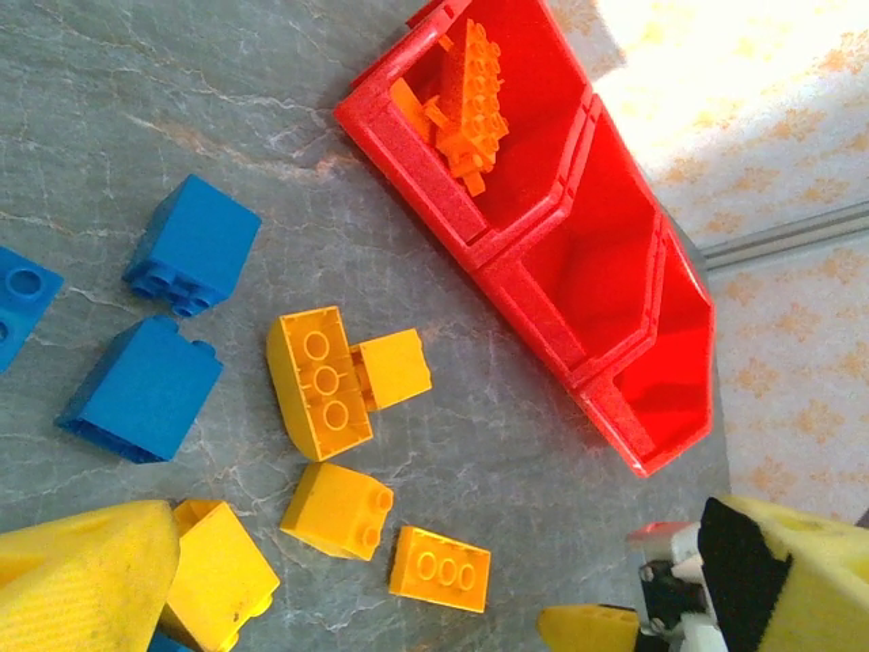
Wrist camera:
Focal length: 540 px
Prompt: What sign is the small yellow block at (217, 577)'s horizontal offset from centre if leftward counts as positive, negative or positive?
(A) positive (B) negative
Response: A

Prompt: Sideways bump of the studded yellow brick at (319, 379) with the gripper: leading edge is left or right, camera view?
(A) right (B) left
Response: B

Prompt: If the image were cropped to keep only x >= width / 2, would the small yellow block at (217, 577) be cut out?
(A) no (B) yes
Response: B

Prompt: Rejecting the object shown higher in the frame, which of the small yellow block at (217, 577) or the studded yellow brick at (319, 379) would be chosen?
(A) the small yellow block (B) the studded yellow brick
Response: A

